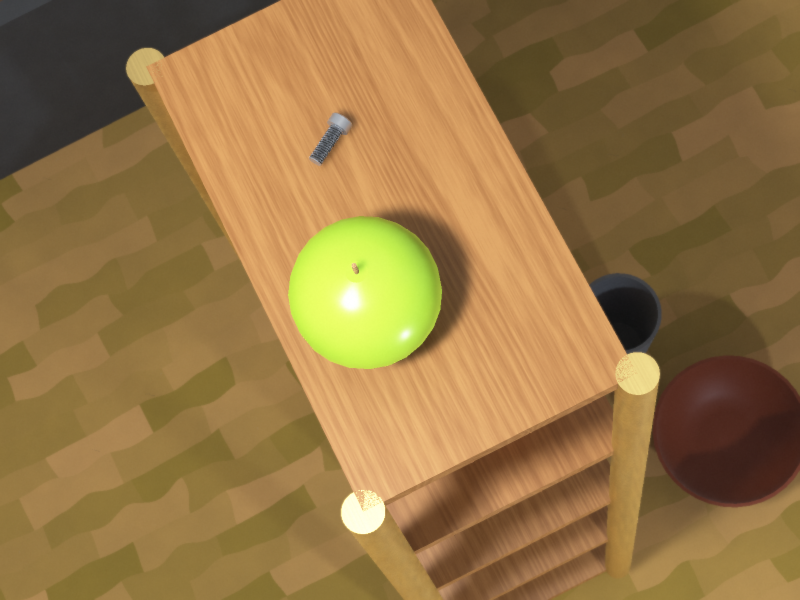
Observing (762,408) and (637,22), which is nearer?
(762,408)

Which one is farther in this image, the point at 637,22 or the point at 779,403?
the point at 637,22

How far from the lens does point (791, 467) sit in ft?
4.969

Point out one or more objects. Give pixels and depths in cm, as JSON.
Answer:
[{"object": "bowl", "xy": [729, 431], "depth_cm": 155.4}]

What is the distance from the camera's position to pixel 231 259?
1.648 meters

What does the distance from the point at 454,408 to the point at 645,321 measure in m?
0.669

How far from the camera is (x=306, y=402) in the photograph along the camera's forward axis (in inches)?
63.12

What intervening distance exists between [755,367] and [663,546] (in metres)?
0.170

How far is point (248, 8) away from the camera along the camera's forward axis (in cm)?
162.8

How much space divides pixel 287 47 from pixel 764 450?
2.416 ft

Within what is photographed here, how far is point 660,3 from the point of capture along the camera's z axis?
1677 millimetres

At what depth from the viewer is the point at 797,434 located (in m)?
1.525

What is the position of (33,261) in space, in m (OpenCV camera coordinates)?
(-0.336, -0.035, 1.667)

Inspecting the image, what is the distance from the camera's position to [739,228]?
1.609m

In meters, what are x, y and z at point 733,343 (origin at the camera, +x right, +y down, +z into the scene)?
(0.290, 0.038, 1.580)

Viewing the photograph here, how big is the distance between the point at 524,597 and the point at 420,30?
0.693 meters

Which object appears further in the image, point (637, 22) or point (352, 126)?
point (637, 22)

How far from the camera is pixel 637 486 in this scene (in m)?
1.139
